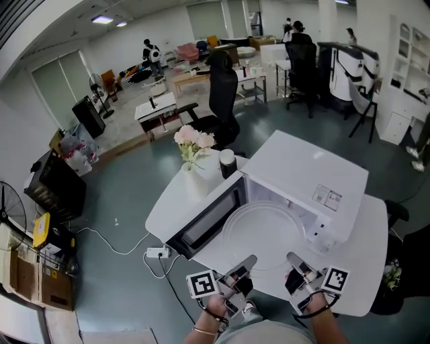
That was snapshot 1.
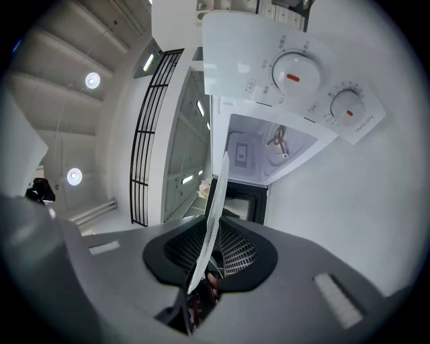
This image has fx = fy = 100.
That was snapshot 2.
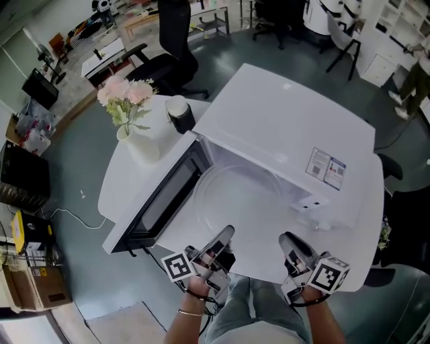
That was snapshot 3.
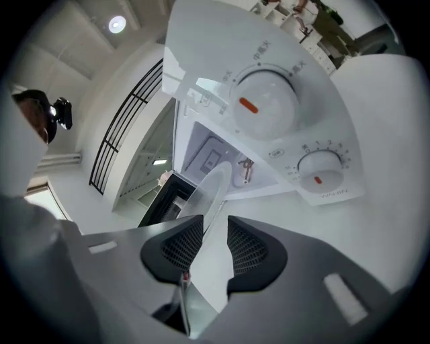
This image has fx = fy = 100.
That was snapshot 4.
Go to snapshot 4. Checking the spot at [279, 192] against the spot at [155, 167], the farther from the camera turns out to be the spot at [155, 167].
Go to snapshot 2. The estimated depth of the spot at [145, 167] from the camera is 251 centimeters.
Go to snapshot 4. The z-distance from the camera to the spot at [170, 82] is 6 centimeters.
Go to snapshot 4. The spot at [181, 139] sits 18 centimeters from the camera.
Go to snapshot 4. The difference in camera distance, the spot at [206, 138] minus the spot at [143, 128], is -150 centimeters.
